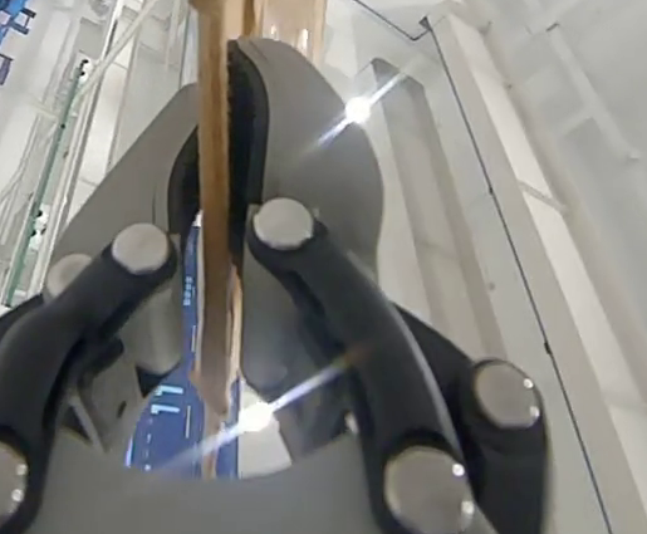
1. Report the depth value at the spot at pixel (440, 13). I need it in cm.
490.1 cm.
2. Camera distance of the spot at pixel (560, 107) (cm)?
438.3 cm.
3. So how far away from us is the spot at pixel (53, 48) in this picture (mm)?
5453 mm.
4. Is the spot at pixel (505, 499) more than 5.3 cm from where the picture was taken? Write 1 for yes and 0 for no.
1
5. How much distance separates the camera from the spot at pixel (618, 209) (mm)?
4005 mm.
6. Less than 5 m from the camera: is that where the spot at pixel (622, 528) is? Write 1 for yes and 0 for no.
1
